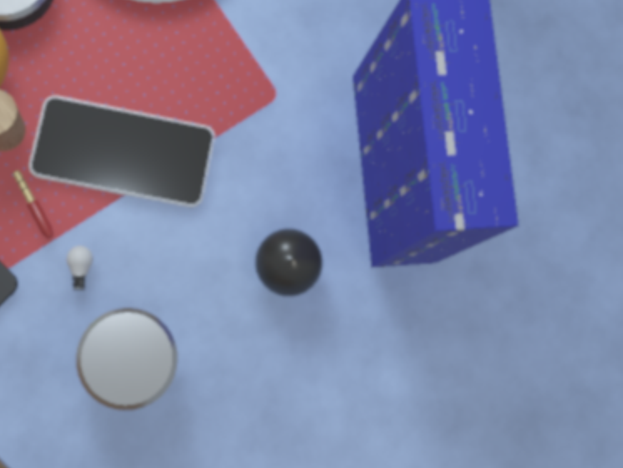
**Question:** If I'm looking through this camera, how far away is the spot at (81, 286)? Round it. Answer in a sentence.
**Answer:** Looking through the camera, the spot at (81, 286) is about 86 centimetres away.

**Question:** For the spot at (40, 131) and the box near (433, 129), how much farther from the camera is the first? Round it. Answer in a sentence.
**Answer:** How much farther the spot at (40, 131) is than the box near (433, 129) from the camera: 17 centimetres.

**Question:** Ranking the can near (126, 358) and the spot at (354, 141) by distance from the camera, which comes out farther? Answer in a sentence.
**Answer:** Comparing how far the can near (126, 358) and the spot at (354, 141) are from the camera, the farther is the spot at (354, 141).

